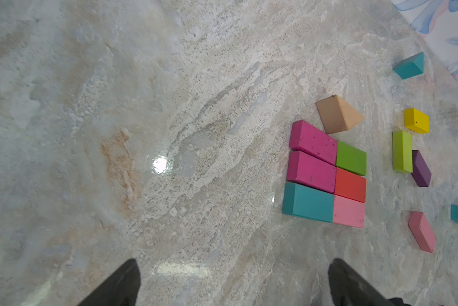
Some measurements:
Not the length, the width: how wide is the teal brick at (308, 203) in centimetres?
2.8
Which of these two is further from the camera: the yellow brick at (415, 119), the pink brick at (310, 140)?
yellow brick
